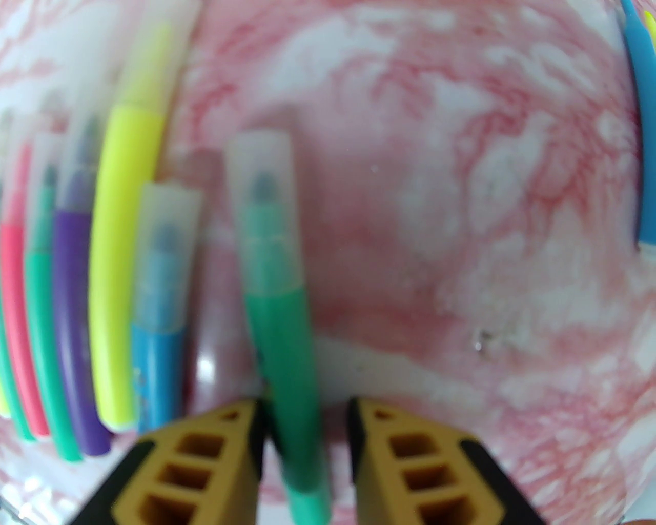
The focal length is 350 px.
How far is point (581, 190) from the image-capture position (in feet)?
0.258

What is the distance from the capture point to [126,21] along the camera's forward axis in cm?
7.7

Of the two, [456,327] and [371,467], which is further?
[456,327]

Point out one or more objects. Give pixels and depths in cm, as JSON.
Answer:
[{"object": "green pen", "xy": [279, 328], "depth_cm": 7.7}]

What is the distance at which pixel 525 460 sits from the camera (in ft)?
0.314

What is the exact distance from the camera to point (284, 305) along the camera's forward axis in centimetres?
7.7

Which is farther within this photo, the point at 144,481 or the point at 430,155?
the point at 430,155

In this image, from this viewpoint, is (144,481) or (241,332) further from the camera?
(241,332)

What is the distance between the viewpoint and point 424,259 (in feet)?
0.277

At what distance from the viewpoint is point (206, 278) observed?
0.289 ft

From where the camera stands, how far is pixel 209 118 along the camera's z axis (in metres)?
0.081

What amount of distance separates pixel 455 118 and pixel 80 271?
0.108 metres

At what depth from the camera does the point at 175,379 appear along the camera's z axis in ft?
0.270

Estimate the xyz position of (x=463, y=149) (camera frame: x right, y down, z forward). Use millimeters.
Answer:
(41, -26, 79)

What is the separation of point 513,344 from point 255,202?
0.281 feet

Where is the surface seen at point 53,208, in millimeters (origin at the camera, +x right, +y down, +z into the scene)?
(-74, -12, 78)

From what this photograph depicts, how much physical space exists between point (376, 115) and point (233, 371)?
79 millimetres

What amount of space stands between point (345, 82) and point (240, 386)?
8.8 cm
